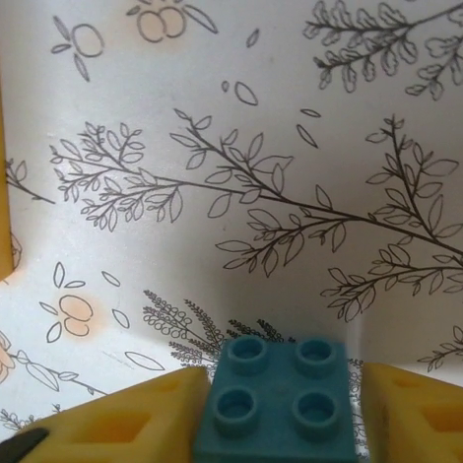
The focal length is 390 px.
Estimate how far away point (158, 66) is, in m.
0.072
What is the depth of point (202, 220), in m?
0.085
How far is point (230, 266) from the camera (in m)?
0.090
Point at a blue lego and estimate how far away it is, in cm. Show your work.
Location: (279, 413)
Endpoints: (206, 404), (350, 404)
Size in pixels = 350 − 206 = 144 px
True size ≈ 3.1 cm
Depth = focal length × true size / size in pixels = 390 × 3.1 / 144 = 8.4 cm
